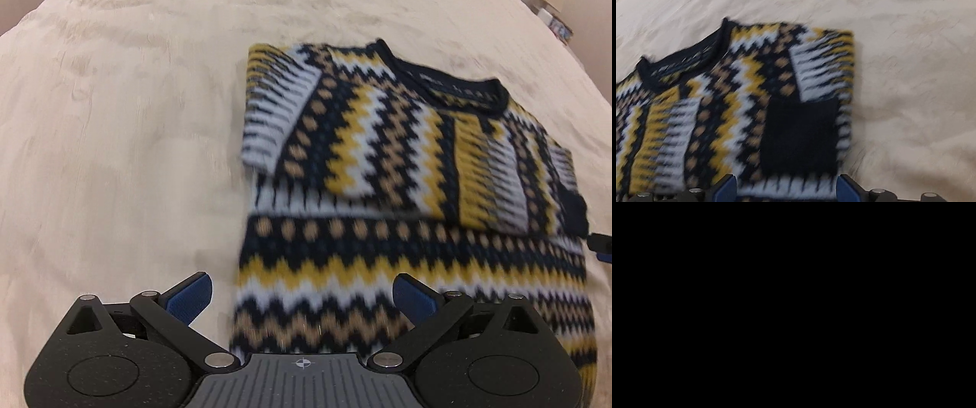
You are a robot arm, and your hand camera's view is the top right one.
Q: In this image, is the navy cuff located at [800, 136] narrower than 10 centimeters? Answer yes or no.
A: yes
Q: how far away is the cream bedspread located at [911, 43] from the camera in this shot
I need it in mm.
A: Looking through the camera, the cream bedspread located at [911, 43] is about 204 millimeters away.
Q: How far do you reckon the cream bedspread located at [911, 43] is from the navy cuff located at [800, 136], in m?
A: The 3D distance between the cream bedspread located at [911, 43] and the navy cuff located at [800, 136] comes to 0.145 meters.
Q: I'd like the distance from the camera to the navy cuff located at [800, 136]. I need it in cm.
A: Seen from the camera, the navy cuff located at [800, 136] lies at a depth of 19.5 centimeters.
